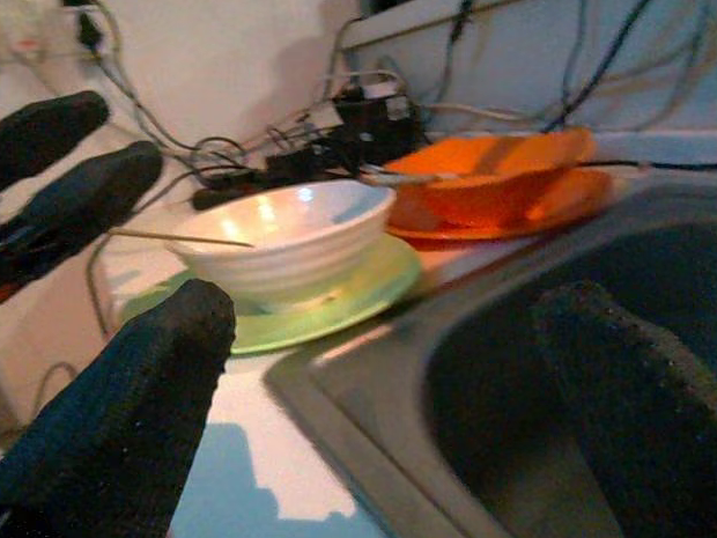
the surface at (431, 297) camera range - 318 mm
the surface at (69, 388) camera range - 66 mm
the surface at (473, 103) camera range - 663 mm
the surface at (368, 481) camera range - 183 mm
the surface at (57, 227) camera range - 192 mm
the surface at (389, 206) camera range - 299 mm
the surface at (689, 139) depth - 450 mm
